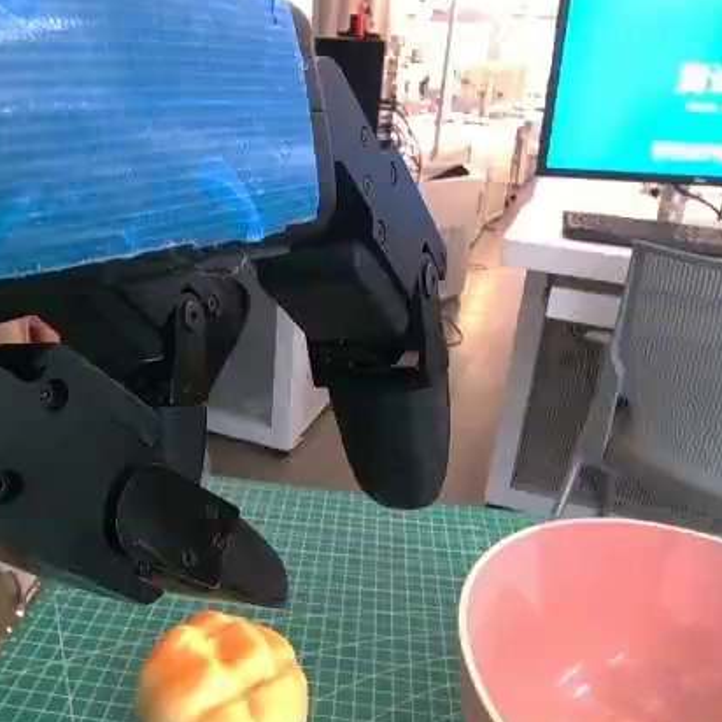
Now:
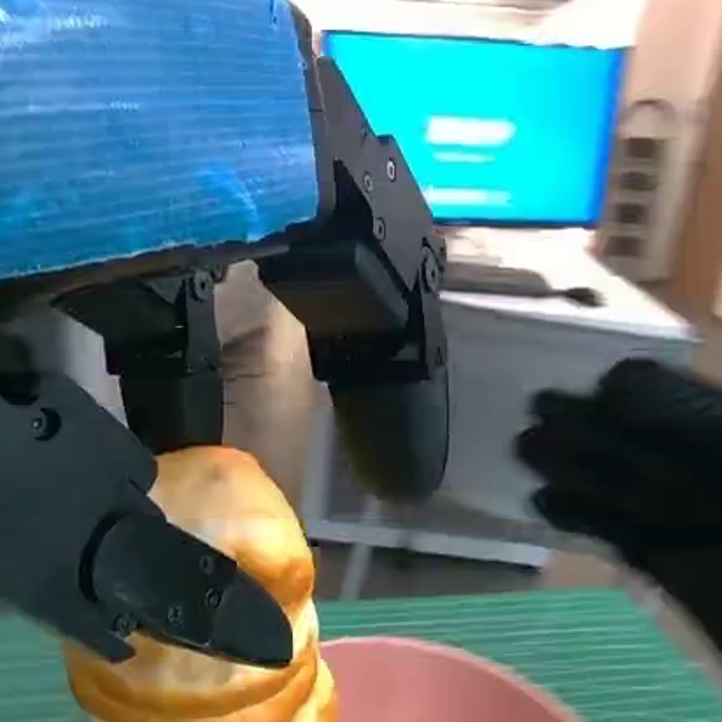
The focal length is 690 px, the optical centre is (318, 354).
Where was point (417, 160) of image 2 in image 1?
[657, 111]
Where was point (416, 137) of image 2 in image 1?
[658, 86]
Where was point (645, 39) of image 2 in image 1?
out of view
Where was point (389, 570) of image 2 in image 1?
hidden
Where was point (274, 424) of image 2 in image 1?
[461, 395]
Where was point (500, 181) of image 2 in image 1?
out of view
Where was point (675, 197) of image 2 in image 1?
out of view
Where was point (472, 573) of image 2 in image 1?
hidden
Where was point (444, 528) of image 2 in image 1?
[644, 514]
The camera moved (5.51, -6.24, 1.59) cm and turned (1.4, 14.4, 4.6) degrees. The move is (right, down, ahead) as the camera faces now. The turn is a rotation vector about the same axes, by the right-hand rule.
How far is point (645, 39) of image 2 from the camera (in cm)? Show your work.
Match in image 1: out of view, so can't triangulate
Estimated depth ≈ 404.5 cm
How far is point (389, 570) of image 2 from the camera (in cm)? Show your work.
Match in image 1: hidden, so can't triangulate
Estimated depth ≈ 168.2 cm
